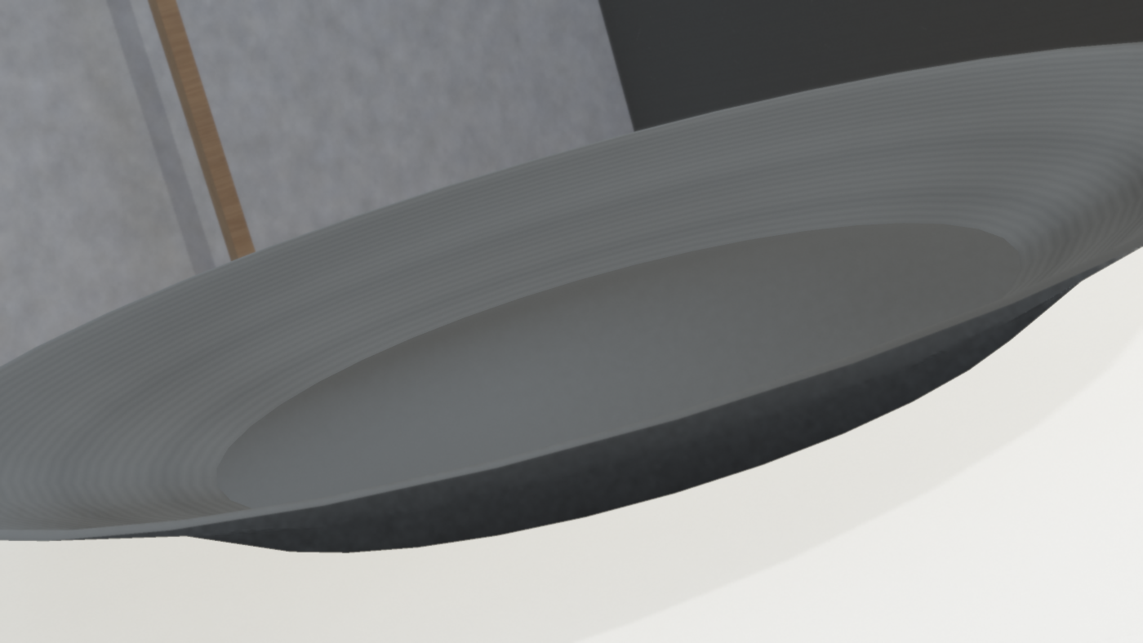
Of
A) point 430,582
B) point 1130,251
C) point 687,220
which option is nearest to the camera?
point 1130,251

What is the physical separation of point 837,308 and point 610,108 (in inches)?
170.77

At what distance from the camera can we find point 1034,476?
237mm

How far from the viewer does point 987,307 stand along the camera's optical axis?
0.749 feet

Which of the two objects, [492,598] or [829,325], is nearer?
[492,598]

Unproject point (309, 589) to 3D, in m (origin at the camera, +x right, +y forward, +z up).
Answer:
(-0.033, 0.271, -0.034)

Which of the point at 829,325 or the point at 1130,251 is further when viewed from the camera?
the point at 829,325

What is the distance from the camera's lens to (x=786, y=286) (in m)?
0.342

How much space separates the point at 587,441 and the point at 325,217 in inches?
149.58

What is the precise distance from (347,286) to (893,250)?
0.363 ft

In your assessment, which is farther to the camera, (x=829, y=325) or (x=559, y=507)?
(x=829, y=325)

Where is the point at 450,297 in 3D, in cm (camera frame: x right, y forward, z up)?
(-2.2, 39.7, 0.4)

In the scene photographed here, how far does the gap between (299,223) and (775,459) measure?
12.175ft

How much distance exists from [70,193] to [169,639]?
133.68 inches

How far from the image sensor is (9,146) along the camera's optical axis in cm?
347.7

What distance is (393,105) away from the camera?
4.141 m

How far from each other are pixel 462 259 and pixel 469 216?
16mm

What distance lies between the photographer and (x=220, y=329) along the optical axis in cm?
38.9

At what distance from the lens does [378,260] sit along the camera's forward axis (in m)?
0.411

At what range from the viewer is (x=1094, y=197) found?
32.2cm

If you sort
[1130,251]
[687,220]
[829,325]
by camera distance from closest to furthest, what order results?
[1130,251] < [829,325] < [687,220]

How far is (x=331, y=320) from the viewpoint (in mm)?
392

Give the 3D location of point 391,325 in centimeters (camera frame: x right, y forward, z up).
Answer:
(-3.3, 39.0, -0.1)
